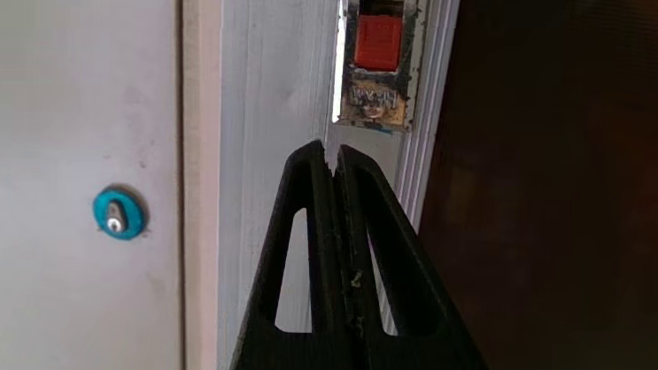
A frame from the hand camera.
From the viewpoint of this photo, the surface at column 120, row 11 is 426 millimeters away.
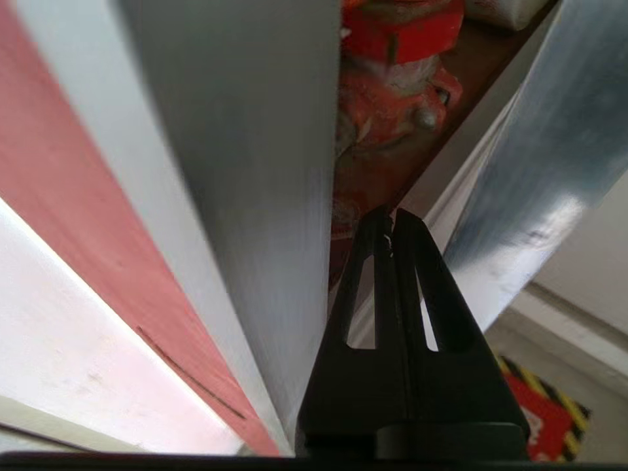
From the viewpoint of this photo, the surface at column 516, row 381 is 1218 millimeters away.
